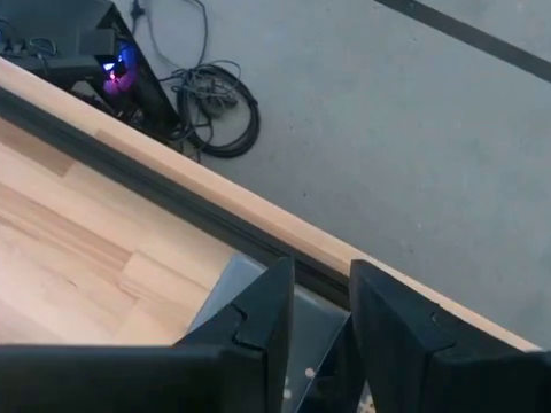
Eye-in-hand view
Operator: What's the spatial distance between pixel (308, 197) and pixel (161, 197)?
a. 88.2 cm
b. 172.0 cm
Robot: a
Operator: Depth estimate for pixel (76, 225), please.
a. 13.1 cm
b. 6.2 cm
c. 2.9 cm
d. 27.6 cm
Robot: d
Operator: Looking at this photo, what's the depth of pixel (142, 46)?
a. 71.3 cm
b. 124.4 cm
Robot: b
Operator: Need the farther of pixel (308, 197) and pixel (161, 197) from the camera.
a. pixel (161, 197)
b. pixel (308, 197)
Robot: b
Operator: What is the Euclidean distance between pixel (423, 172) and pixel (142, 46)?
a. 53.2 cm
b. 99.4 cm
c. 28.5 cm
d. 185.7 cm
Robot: b
